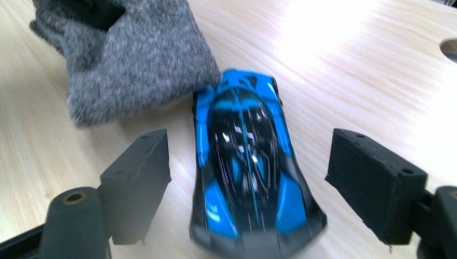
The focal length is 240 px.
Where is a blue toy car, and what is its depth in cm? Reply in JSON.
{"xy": [259, 218], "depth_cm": 11.9}
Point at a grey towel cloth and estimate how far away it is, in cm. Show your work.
Location: (143, 63)
Endpoints: (67, 65), (191, 15)
Apparent span = √((191 - 67)² + (65 - 15)²) = 134 px
Real span ≈ 9.0 cm
Distance = focal length × real span / apparent span = 240 × 9.0 / 134 = 16.1 cm
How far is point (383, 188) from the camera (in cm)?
6.6
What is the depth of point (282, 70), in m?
0.227
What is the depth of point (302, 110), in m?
0.197
